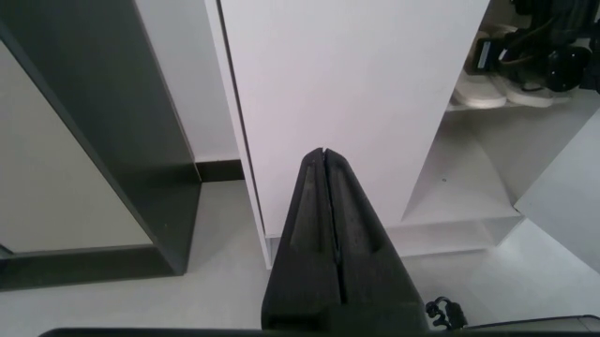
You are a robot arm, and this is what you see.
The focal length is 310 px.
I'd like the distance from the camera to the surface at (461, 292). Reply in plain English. Around 556 millimeters.
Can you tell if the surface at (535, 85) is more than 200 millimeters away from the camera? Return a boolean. true
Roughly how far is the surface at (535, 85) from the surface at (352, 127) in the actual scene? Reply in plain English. ~272 millimeters
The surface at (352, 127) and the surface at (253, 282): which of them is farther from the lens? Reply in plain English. It's the surface at (253, 282).
